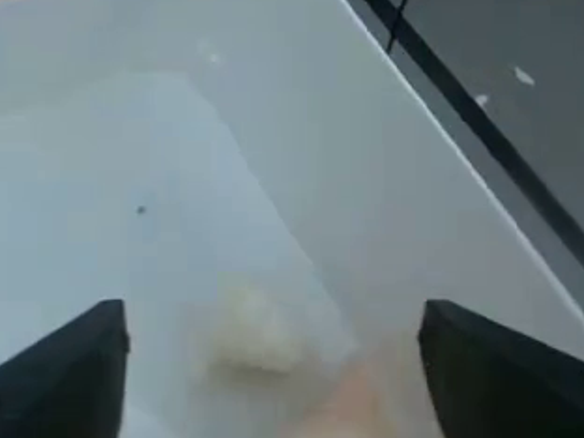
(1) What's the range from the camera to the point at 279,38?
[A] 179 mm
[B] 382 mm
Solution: A
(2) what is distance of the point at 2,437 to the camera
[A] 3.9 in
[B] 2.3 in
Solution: B
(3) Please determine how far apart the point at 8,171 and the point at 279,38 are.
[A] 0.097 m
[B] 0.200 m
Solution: A
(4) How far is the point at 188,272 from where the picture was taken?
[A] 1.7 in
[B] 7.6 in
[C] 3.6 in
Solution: B
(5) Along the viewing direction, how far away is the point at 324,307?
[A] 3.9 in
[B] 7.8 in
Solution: B
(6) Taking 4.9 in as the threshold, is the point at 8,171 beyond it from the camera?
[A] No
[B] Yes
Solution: B
